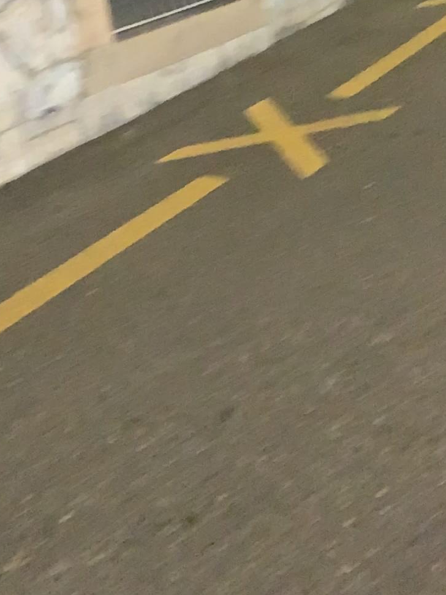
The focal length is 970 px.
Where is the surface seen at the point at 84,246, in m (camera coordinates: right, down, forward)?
(-0.52, -0.19, 3.66)

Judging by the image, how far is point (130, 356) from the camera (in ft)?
9.45

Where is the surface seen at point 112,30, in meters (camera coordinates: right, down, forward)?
(-0.55, -1.33, 4.75)

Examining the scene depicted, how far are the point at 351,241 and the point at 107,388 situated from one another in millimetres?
1103

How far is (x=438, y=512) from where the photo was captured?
85.5 inches

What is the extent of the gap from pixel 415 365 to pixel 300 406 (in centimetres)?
36

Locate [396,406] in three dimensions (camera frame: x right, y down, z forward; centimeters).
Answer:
(44, 27, 251)

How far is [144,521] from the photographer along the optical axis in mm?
2213

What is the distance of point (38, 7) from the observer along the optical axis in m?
4.37

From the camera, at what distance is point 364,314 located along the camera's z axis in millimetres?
2930

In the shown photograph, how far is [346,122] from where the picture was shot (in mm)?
4588

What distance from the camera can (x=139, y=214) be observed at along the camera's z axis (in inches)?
153

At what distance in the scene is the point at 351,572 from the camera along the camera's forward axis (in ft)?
6.68

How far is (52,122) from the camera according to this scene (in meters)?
4.55
